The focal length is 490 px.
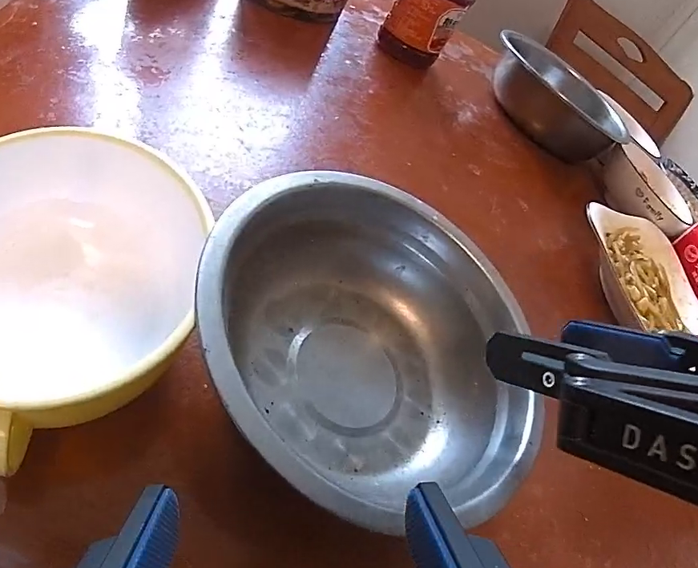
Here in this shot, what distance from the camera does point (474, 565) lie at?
81 mm

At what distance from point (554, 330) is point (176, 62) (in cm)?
30.0

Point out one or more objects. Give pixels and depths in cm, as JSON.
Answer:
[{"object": "wide steel bowl", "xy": [365, 350], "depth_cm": 21.7}, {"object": "yellow handled bowl", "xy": [44, 270], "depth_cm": 17.4}]

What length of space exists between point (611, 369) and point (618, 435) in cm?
2.6

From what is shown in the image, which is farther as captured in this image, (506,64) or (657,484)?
(506,64)

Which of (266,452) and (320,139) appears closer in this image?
(266,452)

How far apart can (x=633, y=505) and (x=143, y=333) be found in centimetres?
28.9

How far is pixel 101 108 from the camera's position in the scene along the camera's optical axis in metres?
0.241

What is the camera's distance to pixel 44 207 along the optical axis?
16.7 centimetres

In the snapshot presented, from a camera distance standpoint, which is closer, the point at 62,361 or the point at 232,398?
the point at 232,398

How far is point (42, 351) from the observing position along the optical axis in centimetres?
15.6

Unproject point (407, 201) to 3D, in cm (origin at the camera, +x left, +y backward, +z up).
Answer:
(-2.7, -22.0, 3.7)

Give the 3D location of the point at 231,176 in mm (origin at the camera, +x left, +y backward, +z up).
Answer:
(60, -248, 57)

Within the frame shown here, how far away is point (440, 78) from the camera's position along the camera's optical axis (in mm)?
449

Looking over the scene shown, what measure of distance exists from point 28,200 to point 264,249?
9.7cm

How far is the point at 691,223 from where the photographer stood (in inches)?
16.80

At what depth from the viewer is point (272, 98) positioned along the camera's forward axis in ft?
1.011

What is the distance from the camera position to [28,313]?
0.529 feet
